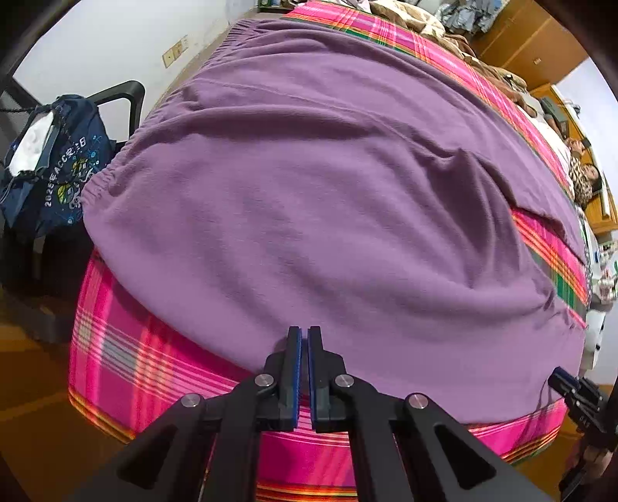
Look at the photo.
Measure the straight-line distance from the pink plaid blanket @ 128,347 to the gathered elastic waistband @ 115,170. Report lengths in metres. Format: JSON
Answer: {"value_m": 0.128}
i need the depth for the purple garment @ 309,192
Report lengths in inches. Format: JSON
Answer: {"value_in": 5.3}
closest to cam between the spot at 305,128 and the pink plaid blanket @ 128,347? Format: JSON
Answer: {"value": "pink plaid blanket @ 128,347"}
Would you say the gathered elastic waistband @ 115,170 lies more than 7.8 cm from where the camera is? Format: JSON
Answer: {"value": true}
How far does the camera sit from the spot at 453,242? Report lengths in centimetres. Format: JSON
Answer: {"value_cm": 14.0}
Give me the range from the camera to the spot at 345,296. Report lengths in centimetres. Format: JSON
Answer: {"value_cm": 12.4}
